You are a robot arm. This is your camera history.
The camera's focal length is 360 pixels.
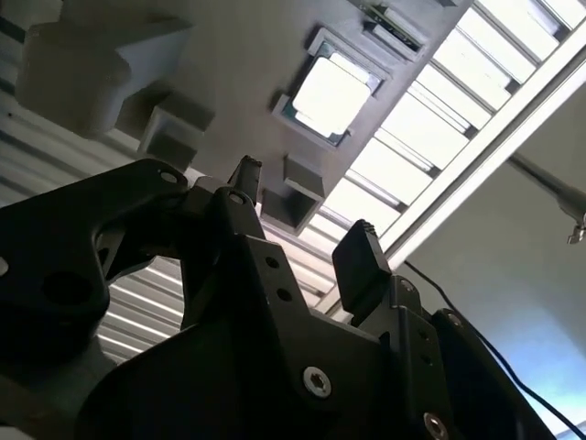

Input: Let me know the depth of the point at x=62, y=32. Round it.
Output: ~12 centimetres.
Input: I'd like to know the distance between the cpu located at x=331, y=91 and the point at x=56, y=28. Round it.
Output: ~16 centimetres.
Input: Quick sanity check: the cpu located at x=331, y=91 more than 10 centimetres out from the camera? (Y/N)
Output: Y.
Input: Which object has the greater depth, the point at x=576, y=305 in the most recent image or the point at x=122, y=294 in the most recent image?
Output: The point at x=576, y=305 in the most recent image.
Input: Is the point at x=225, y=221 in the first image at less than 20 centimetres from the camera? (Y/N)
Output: Y.
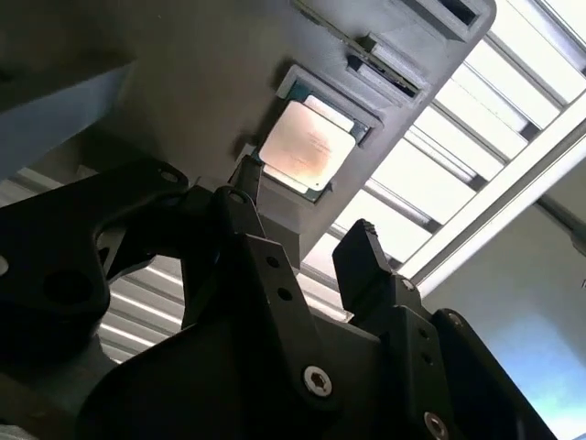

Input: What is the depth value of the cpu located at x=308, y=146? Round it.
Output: ~19 centimetres.
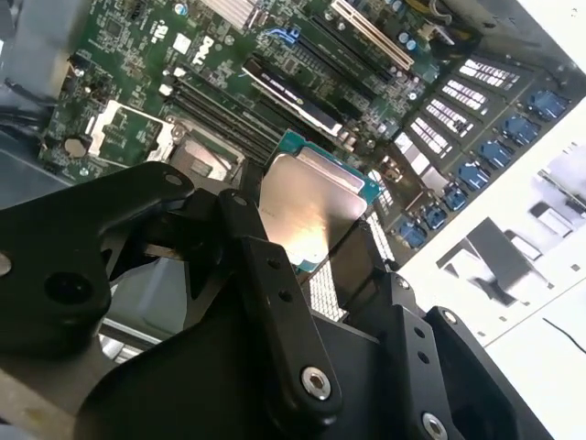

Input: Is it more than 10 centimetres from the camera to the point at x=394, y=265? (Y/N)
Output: Y.
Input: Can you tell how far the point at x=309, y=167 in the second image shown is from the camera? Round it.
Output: ~20 centimetres.
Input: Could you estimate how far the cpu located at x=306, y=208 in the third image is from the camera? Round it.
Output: ~14 centimetres.
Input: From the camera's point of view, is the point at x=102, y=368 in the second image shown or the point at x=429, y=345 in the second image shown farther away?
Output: The point at x=429, y=345 in the second image shown.
